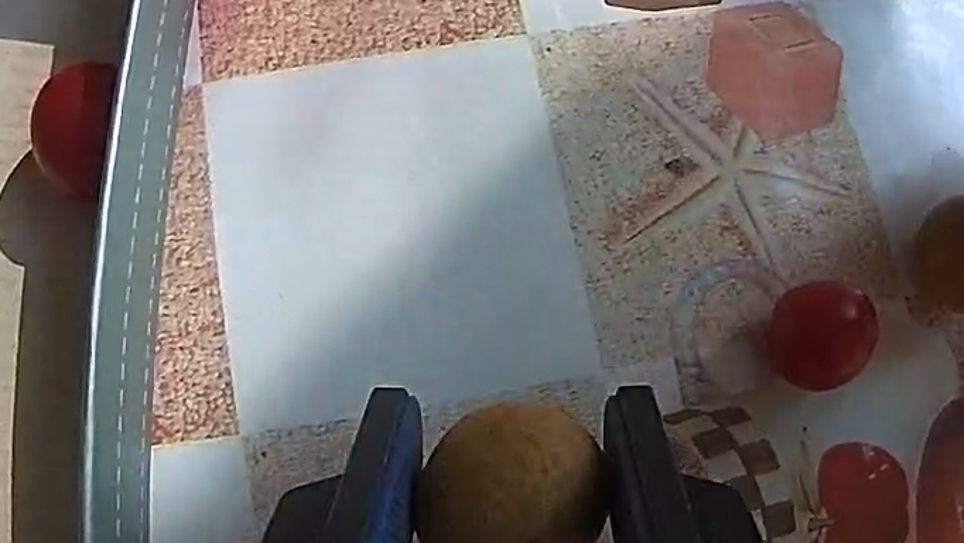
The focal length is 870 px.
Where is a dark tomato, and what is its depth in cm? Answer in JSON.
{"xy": [823, 330], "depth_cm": 14.1}
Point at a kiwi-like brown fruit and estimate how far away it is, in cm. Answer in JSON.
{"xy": [508, 502], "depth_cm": 10.5}
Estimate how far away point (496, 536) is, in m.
0.106
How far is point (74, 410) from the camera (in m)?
0.137
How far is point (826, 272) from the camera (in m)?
0.161
